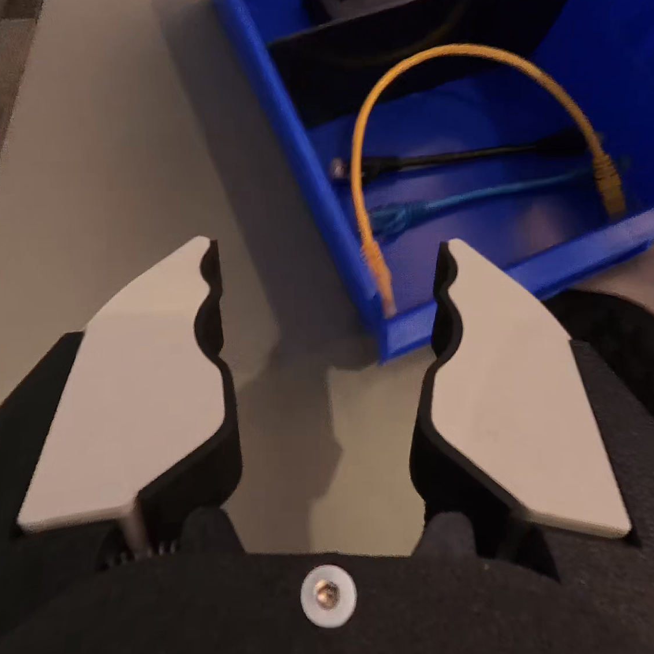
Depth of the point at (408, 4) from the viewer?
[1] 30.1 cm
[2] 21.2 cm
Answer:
[2] 21.2 cm
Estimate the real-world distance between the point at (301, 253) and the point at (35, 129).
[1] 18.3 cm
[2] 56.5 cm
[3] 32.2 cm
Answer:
[1] 18.3 cm
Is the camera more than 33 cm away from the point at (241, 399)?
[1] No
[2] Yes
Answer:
[1] No
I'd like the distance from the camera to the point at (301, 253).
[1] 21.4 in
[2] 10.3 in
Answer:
[2] 10.3 in
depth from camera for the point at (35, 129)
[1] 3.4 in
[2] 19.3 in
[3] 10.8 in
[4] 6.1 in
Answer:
[3] 10.8 in
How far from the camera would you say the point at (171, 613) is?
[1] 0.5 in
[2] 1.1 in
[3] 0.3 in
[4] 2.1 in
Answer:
[4] 2.1 in
